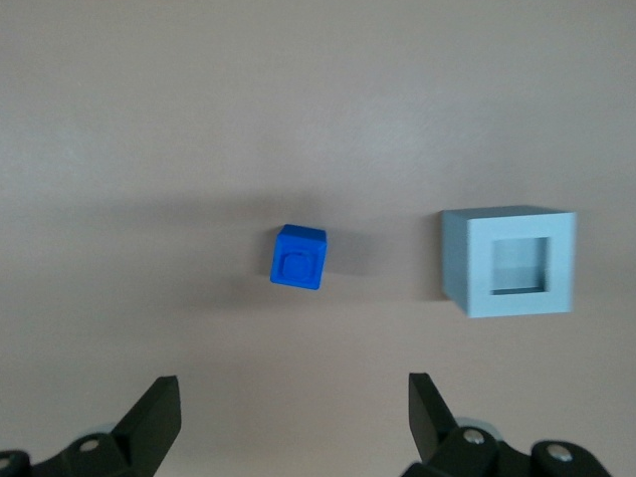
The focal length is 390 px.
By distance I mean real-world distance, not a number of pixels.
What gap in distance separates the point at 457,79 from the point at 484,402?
35.5 cm

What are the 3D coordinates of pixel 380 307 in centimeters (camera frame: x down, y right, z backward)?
(7.6, 6.8, -42.2)

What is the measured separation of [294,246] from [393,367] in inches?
7.81

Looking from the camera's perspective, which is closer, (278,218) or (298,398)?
(278,218)

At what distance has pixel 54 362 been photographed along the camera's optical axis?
43.8 centimetres

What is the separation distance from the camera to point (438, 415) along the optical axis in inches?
4.20

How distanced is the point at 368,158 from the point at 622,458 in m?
0.459

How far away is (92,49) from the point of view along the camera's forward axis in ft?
1.259

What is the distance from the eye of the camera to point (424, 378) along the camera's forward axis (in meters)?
0.131

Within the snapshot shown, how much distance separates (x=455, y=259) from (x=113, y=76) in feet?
1.261

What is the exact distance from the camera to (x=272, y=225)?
41.0 cm

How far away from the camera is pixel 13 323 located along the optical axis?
43.1 cm

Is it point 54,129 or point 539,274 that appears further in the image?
point 54,129

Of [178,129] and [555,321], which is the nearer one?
[178,129]

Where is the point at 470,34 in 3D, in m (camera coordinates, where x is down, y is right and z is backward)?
(-0.201, 0.150, -0.376)

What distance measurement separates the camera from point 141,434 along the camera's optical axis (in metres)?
0.111

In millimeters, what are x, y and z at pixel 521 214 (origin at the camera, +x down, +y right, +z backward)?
(-21, 177, -333)

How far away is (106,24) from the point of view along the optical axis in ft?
1.246

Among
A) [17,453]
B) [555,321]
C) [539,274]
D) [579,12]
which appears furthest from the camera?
[555,321]

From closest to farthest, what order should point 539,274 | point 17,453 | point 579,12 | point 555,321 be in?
point 17,453 < point 539,274 < point 579,12 < point 555,321

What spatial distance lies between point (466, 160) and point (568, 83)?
0.124 meters

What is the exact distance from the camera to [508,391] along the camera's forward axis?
436 mm

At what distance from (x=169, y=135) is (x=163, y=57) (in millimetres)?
75
